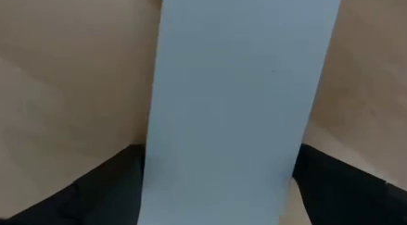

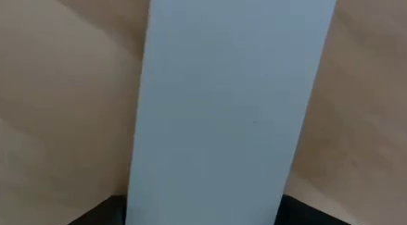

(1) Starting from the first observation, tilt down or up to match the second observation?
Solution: up
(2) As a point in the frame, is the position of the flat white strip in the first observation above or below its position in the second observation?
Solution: above
